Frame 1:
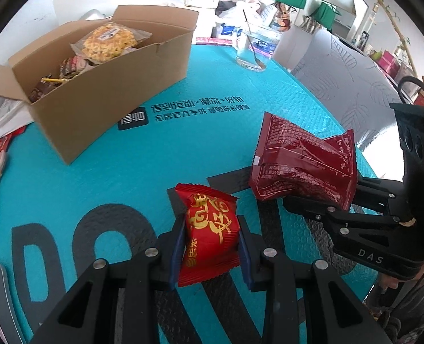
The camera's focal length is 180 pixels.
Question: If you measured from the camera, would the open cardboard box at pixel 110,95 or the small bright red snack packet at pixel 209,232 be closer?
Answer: The small bright red snack packet

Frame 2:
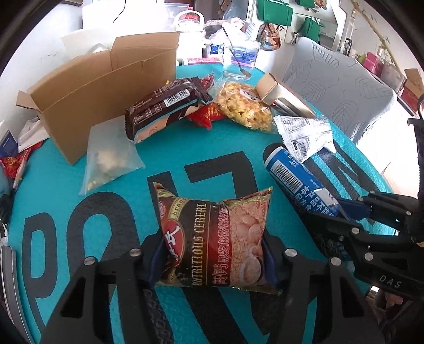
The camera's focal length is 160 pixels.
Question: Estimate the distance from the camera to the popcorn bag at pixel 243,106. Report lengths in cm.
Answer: 19.4 centimeters

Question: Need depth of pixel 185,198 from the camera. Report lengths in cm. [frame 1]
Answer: 11.7 centimeters

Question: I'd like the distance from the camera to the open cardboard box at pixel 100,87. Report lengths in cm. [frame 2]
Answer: 13.5 centimeters

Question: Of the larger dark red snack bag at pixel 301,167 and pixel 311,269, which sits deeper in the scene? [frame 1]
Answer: The larger dark red snack bag at pixel 301,167

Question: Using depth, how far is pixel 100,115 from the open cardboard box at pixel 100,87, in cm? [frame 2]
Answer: 3.8 centimeters

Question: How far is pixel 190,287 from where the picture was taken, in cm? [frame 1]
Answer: 11.4 centimeters

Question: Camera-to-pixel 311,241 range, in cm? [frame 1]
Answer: 15.3 centimeters

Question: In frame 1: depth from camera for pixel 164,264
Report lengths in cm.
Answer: 7.1 centimeters

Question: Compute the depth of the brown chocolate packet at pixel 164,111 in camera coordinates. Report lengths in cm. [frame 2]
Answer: 14.9 centimeters

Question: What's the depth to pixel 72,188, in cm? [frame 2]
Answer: 13.6 centimeters

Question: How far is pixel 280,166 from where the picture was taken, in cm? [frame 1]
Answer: 14.1 centimeters

